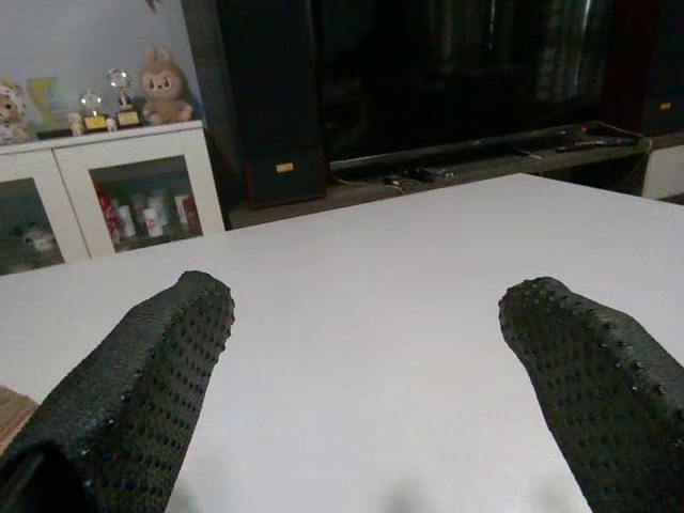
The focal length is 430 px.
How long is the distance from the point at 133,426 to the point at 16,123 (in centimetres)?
138.9

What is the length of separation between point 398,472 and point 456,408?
0.202 ft

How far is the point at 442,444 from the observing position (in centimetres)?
24.8

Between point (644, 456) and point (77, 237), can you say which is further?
point (77, 237)

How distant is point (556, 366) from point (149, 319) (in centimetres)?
8.0

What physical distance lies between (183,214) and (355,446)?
997mm

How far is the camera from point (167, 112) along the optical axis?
48.78 inches

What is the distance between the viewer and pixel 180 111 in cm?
125.0

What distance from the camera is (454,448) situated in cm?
24.4

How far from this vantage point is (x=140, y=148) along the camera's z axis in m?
1.023

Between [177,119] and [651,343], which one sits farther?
[177,119]

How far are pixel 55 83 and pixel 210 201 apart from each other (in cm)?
55.5

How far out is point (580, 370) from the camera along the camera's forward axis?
78 millimetres

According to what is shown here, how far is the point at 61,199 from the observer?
1.008 meters

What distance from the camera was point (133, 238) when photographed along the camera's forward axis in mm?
1116

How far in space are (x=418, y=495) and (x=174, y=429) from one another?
0.187 m

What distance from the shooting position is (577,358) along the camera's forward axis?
0.079 metres

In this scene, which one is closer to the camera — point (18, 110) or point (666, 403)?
point (666, 403)

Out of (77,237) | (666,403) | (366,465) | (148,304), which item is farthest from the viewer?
(77,237)

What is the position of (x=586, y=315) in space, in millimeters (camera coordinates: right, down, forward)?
(46, 12, 79)

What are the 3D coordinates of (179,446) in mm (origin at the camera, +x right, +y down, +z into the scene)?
(-29, 35, 78)

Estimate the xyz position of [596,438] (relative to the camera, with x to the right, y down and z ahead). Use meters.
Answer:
(0.044, 0.032, 0.074)

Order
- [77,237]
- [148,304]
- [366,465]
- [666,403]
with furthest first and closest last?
[77,237]
[366,465]
[148,304]
[666,403]
